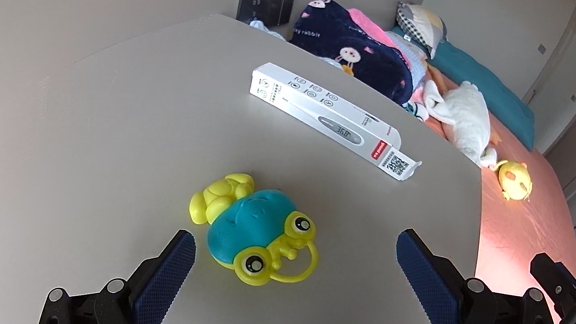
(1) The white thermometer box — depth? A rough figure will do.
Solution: approximately 8 in
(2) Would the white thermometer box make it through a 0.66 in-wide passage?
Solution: nope
